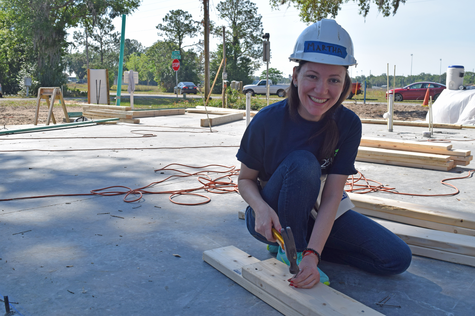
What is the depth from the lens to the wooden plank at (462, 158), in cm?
555.1
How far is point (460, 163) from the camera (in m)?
5.578
